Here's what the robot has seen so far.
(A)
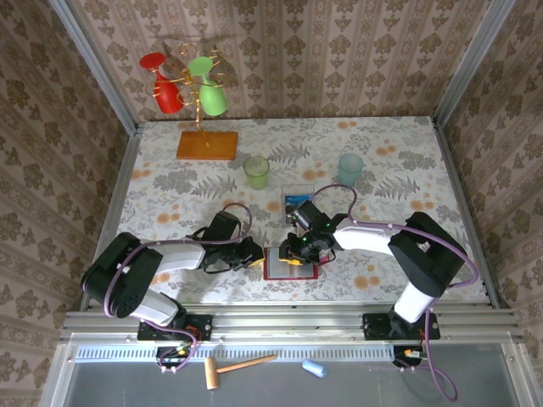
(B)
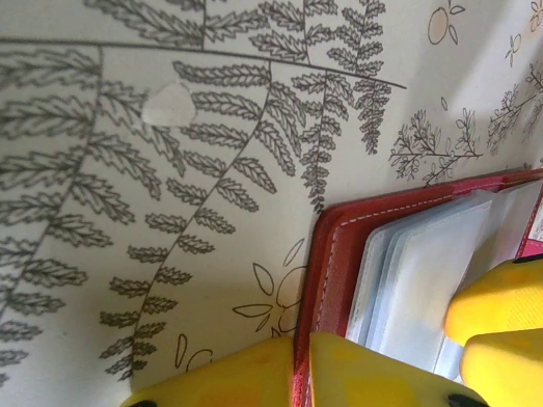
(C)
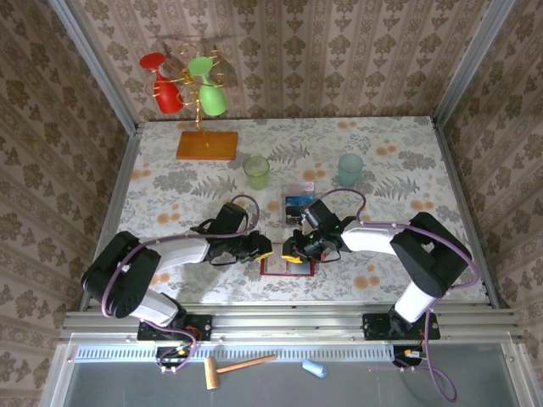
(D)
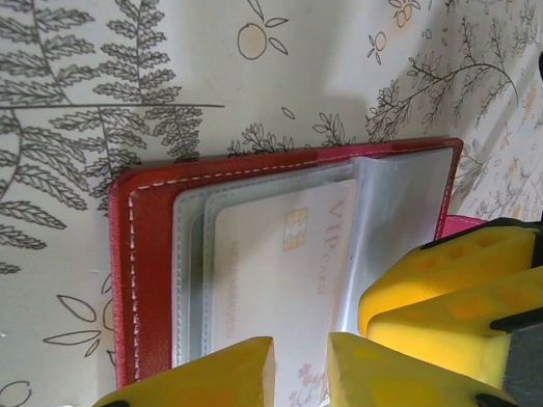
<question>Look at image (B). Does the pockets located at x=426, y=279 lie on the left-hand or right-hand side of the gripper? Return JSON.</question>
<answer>{"answer": "right"}</answer>
